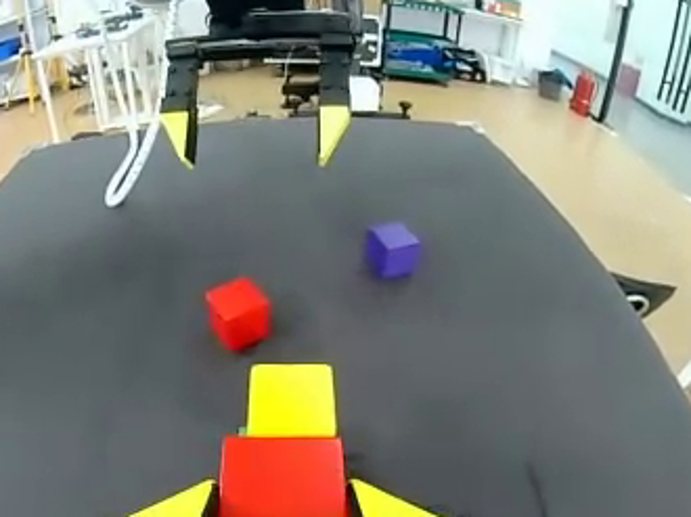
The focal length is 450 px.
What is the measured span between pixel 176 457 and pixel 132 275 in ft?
0.551

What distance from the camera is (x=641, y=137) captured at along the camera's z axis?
3454 mm

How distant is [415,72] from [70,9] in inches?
126.48

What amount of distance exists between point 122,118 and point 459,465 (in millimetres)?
3109

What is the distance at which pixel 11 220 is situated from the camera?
380 millimetres

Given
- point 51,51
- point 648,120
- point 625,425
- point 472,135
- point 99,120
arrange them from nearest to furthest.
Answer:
1. point 625,425
2. point 472,135
3. point 51,51
4. point 99,120
5. point 648,120

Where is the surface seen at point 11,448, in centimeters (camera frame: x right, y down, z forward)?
(-20.0, 10.8, 19.1)

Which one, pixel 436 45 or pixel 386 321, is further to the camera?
pixel 436 45

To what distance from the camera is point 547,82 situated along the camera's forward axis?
4132 millimetres

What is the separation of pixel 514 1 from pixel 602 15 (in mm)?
963

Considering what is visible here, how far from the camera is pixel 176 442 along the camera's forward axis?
216 millimetres

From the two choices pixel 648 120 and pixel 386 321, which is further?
pixel 648 120

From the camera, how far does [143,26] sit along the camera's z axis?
6.355ft

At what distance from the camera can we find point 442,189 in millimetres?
469

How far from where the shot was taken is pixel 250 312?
265 mm

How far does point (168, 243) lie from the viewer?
14.07 inches

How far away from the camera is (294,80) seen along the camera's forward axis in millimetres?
3476

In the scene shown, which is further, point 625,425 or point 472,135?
point 472,135

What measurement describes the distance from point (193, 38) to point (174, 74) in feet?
0.107

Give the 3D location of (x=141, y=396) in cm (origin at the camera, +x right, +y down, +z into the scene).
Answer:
(-12.3, 8.1, 23.7)

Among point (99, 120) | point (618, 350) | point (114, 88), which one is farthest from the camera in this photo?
point (114, 88)

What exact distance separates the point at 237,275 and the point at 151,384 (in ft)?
0.373

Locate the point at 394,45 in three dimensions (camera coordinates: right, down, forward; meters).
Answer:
(0.486, -1.977, 3.732)
